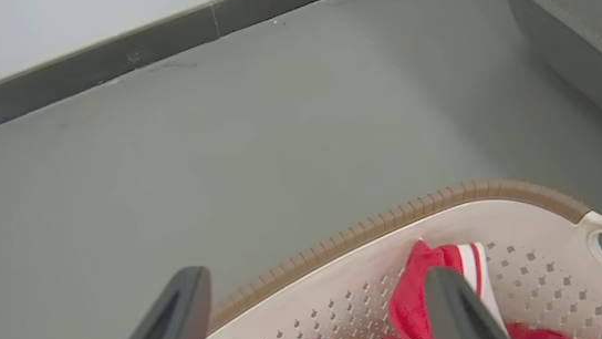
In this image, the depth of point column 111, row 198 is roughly 57.3 cm.
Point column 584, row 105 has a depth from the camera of 58.8 cm.
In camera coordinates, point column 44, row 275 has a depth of 51.8 cm.
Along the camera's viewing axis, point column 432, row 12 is 72.0 cm out.
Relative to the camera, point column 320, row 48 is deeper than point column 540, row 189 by 38.0 cm.
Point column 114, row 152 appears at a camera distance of 61.6 cm.
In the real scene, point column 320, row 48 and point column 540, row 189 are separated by 42.9 cm, point to point.
